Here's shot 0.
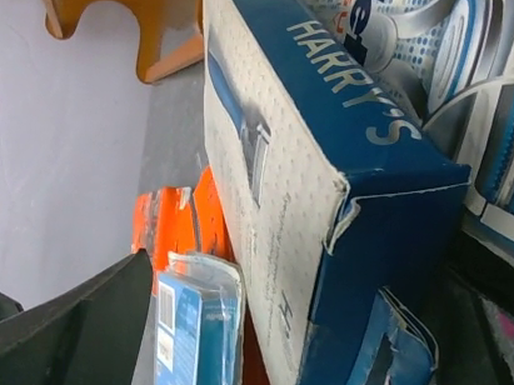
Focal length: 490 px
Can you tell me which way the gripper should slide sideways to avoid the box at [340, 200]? Left
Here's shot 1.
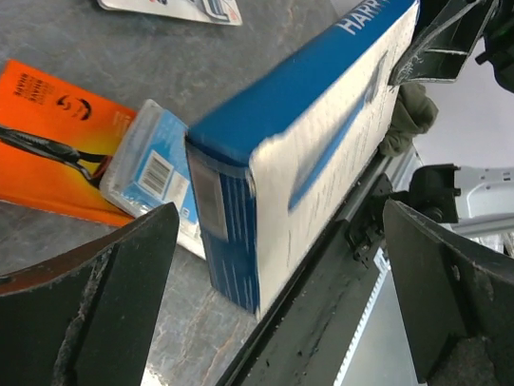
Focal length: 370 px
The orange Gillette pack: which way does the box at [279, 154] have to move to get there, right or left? Left
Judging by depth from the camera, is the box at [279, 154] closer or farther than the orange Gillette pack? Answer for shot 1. Closer
